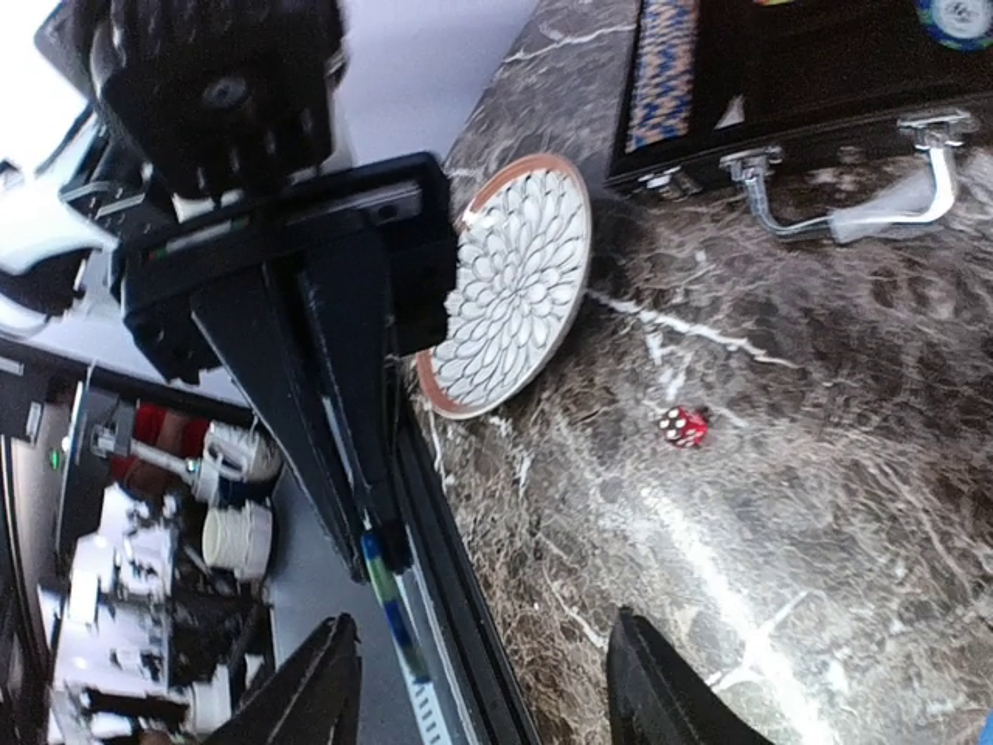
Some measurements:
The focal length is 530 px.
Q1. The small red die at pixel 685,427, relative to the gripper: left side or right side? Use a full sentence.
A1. The side of the gripper that the small red die at pixel 685,427 is on is the right.

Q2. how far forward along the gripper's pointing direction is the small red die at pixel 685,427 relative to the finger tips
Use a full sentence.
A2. The forward offset of the small red die at pixel 685,427 from the gripper's fingertips along the tool axis is 14.2 cm.

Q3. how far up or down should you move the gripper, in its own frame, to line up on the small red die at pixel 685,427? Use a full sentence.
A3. The up/down offset of the small red die at pixel 685,427 from the tool axis, in the end effector's frame, is 3.8 cm down.

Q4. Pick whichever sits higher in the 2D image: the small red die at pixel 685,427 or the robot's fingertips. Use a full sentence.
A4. In the 2D image, the small red die at pixel 685,427 appears higher than the robot's fingertips.

